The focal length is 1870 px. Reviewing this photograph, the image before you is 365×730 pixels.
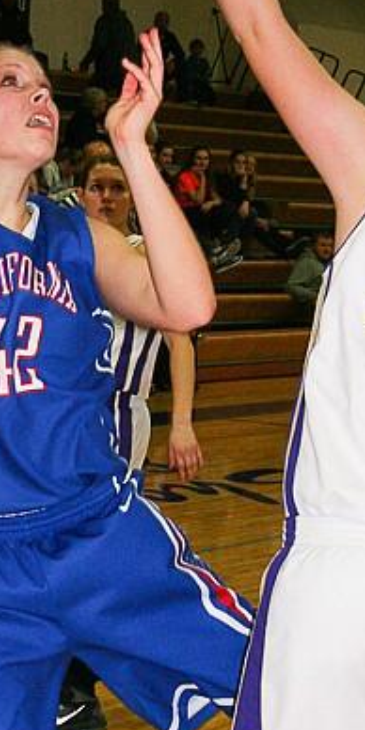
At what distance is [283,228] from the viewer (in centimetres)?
1899

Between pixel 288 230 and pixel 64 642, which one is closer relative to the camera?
pixel 64 642

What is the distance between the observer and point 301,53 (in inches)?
96.2

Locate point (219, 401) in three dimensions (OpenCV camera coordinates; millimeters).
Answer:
(265, 265, 13509)

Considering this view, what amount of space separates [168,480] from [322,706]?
24.3ft

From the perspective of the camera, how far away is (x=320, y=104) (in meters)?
2.41

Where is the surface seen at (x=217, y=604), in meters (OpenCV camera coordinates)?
(0.05, 0.37, 2.84)

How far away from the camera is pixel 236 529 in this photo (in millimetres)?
8373

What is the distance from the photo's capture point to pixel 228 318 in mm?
16087

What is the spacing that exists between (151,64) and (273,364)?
41.9ft

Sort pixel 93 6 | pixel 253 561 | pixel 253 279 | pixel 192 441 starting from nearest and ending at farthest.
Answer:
pixel 192 441 < pixel 253 561 < pixel 253 279 < pixel 93 6

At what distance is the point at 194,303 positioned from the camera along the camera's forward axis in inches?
107

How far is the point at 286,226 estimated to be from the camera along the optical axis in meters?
19.1

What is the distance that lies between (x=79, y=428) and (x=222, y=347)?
12.3 meters

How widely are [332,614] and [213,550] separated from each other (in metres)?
5.42

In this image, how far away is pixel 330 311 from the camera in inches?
96.8

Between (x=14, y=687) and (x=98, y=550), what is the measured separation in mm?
241

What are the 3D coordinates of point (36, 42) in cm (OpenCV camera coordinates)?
(-152, -336, 1982)

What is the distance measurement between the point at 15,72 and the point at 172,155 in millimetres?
13619

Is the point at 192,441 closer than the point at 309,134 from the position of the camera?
No

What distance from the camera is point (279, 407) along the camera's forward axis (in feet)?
44.5

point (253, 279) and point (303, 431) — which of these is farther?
point (253, 279)

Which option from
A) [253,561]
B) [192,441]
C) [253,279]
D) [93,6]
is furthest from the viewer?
[93,6]
